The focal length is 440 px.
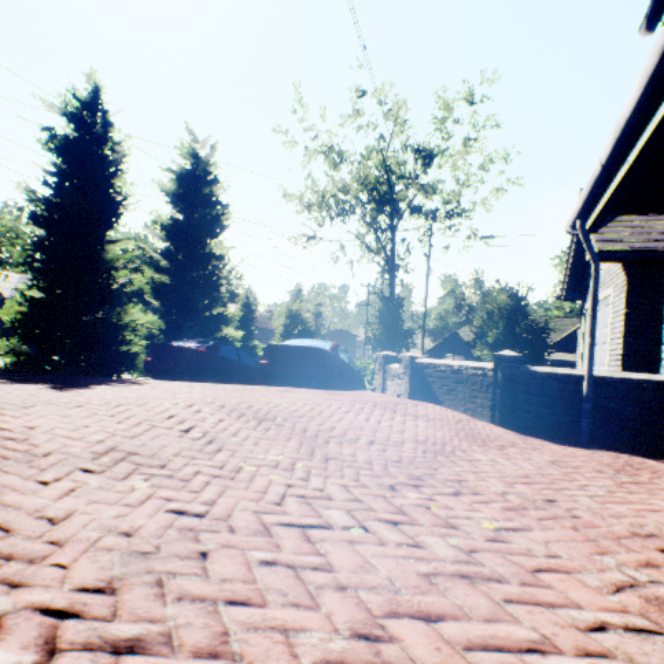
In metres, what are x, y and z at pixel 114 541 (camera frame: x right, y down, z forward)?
(-1.11, 1.08, 2.29)

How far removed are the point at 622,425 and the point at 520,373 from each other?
1577mm

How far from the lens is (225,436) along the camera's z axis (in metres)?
4.49

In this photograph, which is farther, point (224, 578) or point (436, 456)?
point (436, 456)

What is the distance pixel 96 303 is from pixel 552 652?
1698cm

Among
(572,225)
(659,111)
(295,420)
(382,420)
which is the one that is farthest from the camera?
(572,225)

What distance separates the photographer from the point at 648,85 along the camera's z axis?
3288mm

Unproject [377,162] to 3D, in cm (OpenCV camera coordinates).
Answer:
(354, -1252, 3314)

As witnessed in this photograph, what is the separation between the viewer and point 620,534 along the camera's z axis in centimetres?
278

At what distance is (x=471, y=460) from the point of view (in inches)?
177

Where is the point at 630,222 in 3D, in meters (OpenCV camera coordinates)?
(6.50, -2.36, 9.24)

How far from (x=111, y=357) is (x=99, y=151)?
6978 millimetres

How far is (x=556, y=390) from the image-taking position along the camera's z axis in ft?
21.0

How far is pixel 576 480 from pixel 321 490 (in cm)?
255

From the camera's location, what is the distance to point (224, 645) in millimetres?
1557

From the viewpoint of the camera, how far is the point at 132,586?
190cm

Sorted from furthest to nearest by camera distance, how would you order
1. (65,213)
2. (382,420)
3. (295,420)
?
1. (65,213)
2. (382,420)
3. (295,420)

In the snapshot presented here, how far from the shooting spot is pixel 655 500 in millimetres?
3577

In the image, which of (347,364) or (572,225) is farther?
(347,364)

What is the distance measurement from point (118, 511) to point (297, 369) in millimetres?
7928

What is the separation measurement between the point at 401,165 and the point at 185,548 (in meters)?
32.6

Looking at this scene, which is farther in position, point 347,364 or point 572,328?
point 572,328

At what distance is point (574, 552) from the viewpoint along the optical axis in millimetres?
2457
